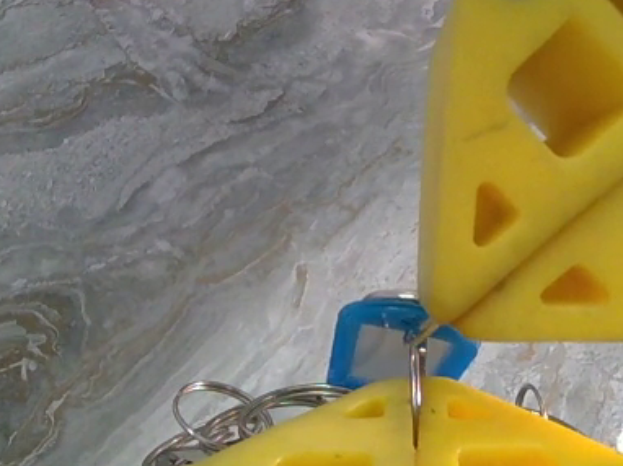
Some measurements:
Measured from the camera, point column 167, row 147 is 0.37 metres away.
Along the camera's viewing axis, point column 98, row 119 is 0.38 metres out.
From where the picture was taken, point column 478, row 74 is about 0.06 metres away.
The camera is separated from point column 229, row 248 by 0.33 metres.
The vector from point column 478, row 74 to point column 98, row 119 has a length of 0.35 metres.
